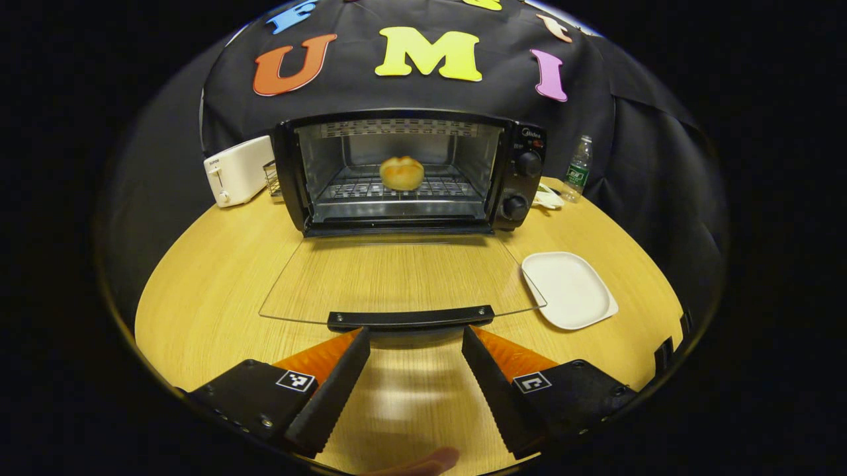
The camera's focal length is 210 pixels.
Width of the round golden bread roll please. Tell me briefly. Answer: I'd estimate 6.7 cm.
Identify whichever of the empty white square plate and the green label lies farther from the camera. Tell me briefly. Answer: Looks like the green label.
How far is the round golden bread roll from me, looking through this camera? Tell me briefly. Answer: Roughly 28.4 cm from the viewpoint.
